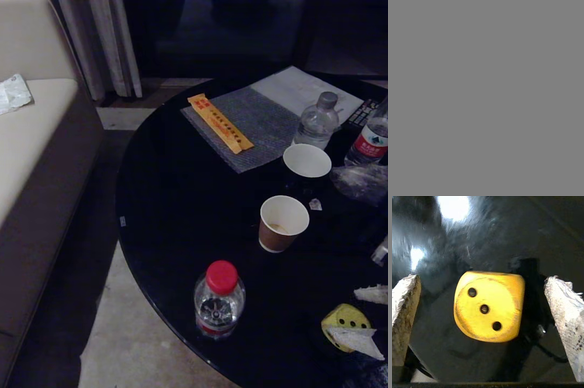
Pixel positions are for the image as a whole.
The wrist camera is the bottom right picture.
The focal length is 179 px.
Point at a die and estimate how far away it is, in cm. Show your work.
Position in the image: (489, 306)
Edges: (484, 341), (492, 271)
Span in the image = sqrt((492 - 484)^2 + (341 - 271)^2) = 70 px
Real span ≈ 5.0 cm
Depth = focal length * real span / span in the image = 179 * 5.0 / 70 = 12.8 cm
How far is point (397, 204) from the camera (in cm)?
20.1
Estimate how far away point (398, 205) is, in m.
0.201
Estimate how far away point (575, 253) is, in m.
0.153
